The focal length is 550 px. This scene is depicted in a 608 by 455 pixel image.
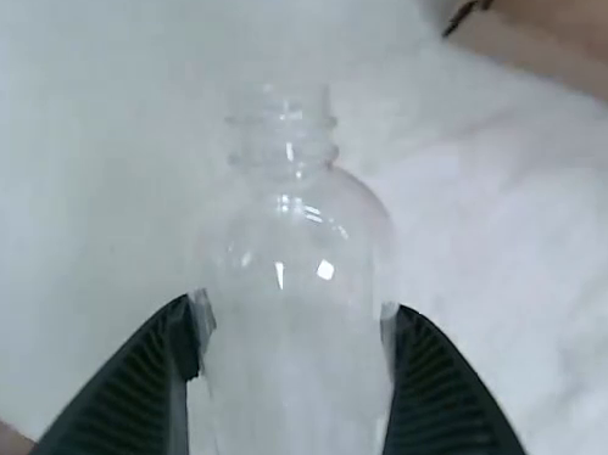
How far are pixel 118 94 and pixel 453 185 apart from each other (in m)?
0.115

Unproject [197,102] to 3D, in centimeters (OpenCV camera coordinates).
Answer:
(-3.5, -4.1, 18.2)

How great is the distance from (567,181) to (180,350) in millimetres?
133

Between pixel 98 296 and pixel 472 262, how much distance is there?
0.433 ft

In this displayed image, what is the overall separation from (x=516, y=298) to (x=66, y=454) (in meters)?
0.149

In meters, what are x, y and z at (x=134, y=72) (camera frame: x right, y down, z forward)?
(-0.056, -0.051, 0.182)

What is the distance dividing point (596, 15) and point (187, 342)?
0.503 feet

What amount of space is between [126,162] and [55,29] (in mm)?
48

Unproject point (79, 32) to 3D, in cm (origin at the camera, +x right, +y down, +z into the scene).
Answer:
(-7.3, -6.4, 18.1)

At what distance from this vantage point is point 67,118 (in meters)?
0.187

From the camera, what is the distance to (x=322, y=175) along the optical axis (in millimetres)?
179

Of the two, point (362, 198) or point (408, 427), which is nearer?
point (408, 427)

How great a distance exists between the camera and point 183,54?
0.179 meters

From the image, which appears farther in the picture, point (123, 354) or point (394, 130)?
point (394, 130)

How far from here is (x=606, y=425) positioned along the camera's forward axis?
19.1 cm

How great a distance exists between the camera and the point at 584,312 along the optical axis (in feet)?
0.605

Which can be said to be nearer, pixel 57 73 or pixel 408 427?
pixel 408 427

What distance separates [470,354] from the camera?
0.190m

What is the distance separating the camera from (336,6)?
0.174m

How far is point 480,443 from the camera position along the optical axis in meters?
0.086

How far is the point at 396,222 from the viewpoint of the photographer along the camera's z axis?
0.604 feet
